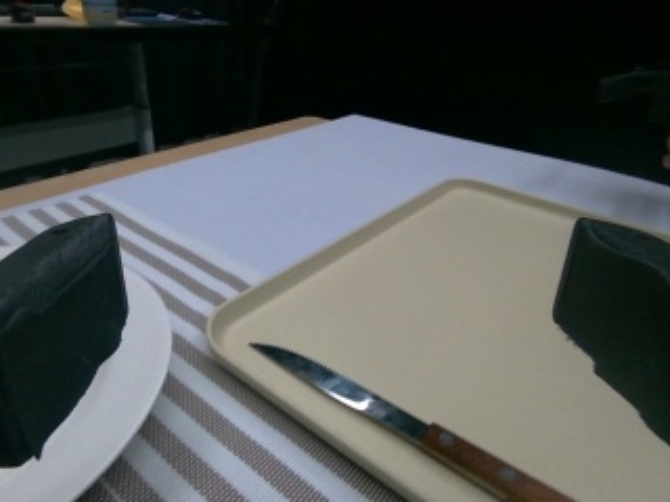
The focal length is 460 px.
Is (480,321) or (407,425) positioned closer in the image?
(407,425)

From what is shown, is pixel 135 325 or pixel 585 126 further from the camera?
pixel 585 126

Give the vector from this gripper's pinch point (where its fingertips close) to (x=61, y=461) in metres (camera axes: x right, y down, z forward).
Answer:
(-0.106, 0.077, 0.051)

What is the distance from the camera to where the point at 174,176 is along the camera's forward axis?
0.491 metres

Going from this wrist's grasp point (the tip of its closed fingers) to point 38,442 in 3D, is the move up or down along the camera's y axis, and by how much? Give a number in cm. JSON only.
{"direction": "down", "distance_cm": 2.5}

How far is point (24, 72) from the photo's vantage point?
5.115 ft

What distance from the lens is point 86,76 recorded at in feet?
5.659

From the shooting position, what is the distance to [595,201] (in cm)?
53.2

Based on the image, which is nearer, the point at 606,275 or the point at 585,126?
the point at 606,275

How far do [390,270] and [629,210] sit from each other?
0.332m

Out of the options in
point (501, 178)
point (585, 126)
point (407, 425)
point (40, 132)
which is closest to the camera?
point (407, 425)

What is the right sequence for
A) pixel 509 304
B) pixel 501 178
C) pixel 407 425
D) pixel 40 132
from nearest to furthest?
pixel 407 425, pixel 509 304, pixel 501 178, pixel 40 132

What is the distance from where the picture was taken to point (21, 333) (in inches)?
2.32

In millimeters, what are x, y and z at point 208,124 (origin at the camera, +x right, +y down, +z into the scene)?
(-622, -620, 2190)

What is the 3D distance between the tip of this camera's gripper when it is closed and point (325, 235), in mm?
292

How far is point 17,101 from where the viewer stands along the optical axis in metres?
1.569

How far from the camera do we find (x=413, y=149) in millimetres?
667

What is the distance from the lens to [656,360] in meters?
0.072

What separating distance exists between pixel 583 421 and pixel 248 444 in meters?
0.171

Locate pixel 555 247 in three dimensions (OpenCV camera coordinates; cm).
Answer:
(19.7, -0.3, 41.7)

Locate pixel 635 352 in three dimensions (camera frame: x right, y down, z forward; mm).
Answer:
(48, 16, 75)

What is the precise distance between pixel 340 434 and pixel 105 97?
1973 millimetres

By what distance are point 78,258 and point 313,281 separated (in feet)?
0.850

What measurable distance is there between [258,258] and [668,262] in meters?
0.305

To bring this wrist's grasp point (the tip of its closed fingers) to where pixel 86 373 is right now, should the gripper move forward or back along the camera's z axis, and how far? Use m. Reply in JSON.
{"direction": "back", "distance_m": 0.038}

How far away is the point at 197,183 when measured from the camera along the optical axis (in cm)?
48.5

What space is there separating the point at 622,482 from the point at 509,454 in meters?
0.048
